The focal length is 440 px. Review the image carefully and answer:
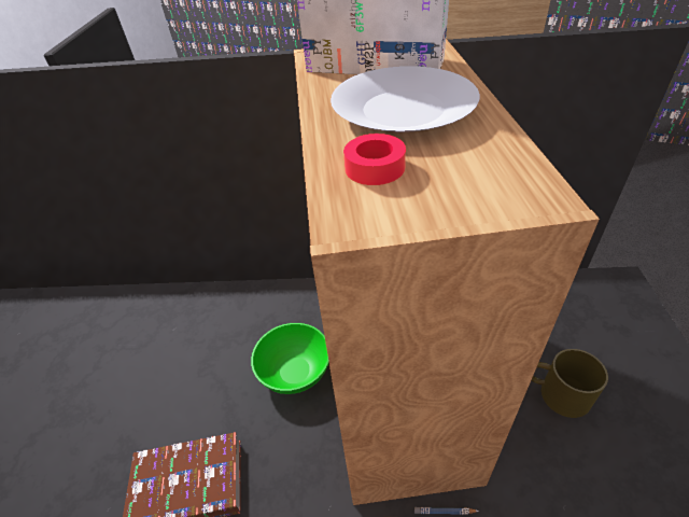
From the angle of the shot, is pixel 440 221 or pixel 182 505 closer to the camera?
pixel 440 221

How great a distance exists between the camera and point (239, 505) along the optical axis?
0.702 meters

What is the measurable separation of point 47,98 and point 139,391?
646 mm

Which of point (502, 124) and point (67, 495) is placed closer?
point (502, 124)

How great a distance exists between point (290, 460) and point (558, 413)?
47.1cm

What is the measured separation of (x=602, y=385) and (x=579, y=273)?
13.34 inches

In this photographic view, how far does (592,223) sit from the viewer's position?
0.326m

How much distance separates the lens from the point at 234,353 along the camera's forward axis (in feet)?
2.990

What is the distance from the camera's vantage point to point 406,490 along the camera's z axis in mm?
673

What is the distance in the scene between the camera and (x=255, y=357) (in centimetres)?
84.5

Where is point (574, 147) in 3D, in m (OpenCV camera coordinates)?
(0.518, -0.251, 0.998)

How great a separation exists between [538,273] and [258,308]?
2.405 ft

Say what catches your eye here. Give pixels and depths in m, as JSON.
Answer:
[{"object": "bowl", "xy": [290, 358], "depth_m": 0.889}, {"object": "pencil", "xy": [444, 511], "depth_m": 0.670}, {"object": "mug", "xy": [577, 376], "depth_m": 0.806}, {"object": "plate", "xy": [405, 98], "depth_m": 0.480}]

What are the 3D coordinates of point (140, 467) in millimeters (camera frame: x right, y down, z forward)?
(-334, 342, 724)

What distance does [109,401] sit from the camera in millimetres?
853

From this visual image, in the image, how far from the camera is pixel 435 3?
0.469 m

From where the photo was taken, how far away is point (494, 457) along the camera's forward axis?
620mm
